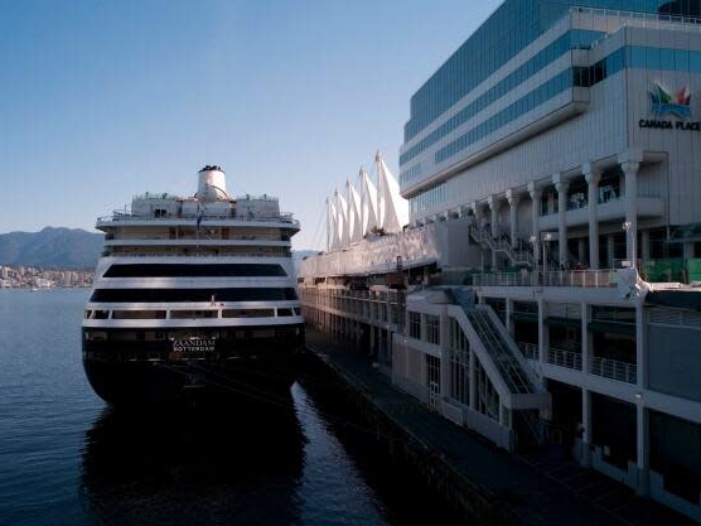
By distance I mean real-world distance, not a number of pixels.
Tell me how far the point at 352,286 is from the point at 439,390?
38.6m

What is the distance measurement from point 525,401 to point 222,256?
67.5 feet

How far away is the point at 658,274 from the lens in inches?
871

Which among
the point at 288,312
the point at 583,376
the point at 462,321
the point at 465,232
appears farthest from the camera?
the point at 465,232

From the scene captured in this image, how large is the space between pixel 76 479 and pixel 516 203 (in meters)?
35.5

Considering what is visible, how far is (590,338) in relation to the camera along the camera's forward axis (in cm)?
2463

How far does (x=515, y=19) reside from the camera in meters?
46.1

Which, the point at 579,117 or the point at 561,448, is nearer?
the point at 561,448

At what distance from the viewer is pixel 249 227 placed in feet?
135

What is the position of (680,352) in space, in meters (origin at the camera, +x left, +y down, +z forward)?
(-10.78, 2.93, 19.81)

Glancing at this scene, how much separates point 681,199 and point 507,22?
20850 millimetres

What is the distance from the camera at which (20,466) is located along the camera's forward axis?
3040 centimetres

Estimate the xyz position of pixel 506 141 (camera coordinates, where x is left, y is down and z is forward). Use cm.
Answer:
(-1200, -932, 4677)

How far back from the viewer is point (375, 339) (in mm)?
61204

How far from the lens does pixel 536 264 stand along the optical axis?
40.2m

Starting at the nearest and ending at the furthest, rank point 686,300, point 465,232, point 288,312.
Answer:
point 686,300 < point 288,312 < point 465,232

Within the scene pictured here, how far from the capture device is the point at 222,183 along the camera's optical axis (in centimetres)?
5122

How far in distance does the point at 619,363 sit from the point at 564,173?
20.2m

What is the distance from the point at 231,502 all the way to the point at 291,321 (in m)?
12.7

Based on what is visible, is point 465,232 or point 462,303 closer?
point 462,303

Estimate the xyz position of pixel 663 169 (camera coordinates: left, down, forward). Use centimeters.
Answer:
(-1799, -535, 3480)

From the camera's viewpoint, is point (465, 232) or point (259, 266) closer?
point (259, 266)

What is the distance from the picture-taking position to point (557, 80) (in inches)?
1545
